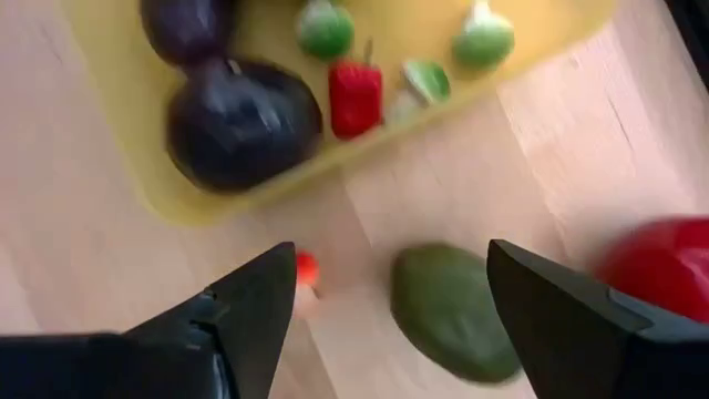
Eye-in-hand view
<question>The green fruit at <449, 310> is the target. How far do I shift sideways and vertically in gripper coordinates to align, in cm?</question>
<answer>2.9 to the right, then 4.1 down</answer>
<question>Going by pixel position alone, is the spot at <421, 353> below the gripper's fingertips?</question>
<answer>yes</answer>
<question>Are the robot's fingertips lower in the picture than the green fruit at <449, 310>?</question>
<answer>no</answer>
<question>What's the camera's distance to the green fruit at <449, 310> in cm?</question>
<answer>15.1</answer>
